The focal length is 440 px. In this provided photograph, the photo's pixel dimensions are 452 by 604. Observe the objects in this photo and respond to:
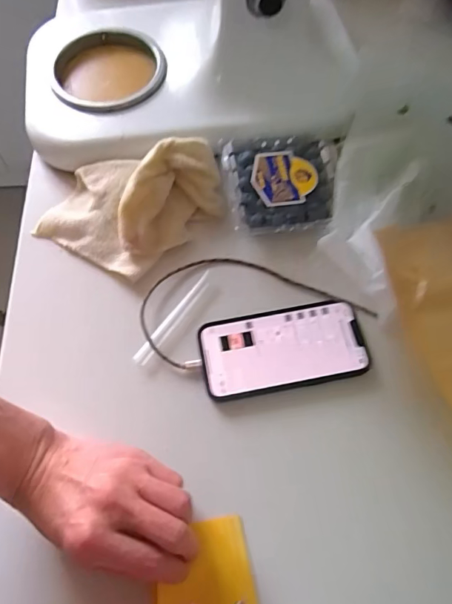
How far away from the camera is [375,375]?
1.255 feet

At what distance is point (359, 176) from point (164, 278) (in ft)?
0.678

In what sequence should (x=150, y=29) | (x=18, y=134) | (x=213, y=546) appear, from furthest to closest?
(x=18, y=134) > (x=150, y=29) > (x=213, y=546)

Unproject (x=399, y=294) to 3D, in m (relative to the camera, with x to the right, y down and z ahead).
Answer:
(0.144, -0.006, 0.361)

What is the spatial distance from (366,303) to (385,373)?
0.227ft

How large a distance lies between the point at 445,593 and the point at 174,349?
317 millimetres

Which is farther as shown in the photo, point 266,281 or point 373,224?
point 266,281

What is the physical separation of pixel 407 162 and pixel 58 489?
38.5 cm

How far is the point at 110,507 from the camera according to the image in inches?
11.33

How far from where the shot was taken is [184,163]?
43.8 centimetres

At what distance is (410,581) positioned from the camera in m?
0.395

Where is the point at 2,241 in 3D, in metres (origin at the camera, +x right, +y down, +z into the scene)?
(-0.709, -0.192, 1.389)

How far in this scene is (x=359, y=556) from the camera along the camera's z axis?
1.372ft

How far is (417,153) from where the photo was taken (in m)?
0.387

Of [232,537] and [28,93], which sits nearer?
[232,537]

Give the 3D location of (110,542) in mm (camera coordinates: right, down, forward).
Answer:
(-75, 155, 281)

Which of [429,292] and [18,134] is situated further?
[18,134]

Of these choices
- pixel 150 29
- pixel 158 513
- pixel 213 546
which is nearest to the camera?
pixel 158 513

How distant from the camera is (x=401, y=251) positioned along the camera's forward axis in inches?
14.58

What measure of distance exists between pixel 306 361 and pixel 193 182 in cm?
21.0

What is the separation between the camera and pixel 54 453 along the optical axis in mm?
329

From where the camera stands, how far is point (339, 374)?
0.386 metres

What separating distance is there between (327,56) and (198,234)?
23.9cm
